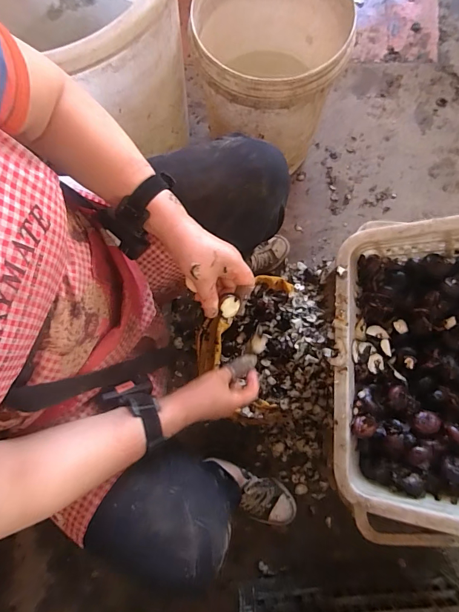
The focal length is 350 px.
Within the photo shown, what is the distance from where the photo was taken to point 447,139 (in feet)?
3.272

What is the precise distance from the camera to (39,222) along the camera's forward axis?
0.289 meters

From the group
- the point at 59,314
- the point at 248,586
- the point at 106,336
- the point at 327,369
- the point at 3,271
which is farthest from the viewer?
the point at 248,586

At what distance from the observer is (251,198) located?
48.7 centimetres

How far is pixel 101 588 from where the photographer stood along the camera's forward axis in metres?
0.816

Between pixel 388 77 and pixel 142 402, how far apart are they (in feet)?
3.720

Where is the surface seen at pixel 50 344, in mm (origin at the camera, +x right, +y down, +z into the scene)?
(-186, 40, 369)

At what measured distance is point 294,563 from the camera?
80.4cm

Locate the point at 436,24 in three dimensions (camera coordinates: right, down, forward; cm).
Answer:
(62.5, -84.8, 107.0)

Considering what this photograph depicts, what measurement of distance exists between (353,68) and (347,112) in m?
0.151

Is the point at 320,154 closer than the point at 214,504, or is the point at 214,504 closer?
the point at 214,504

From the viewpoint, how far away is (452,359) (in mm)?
487

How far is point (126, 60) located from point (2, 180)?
424 mm

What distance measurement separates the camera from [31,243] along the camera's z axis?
280 mm

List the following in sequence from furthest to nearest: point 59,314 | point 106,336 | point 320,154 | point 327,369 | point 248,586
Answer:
1. point 320,154
2. point 248,586
3. point 327,369
4. point 106,336
5. point 59,314

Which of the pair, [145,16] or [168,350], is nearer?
[145,16]

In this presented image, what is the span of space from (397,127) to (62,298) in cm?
105.0

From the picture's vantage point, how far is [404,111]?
3.367 feet

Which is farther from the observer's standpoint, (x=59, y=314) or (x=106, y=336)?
(x=106, y=336)

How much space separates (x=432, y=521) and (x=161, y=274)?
46.6 cm

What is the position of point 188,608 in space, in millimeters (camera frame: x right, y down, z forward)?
(-94, 681, 801)

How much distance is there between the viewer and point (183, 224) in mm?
410

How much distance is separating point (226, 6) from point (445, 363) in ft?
2.721
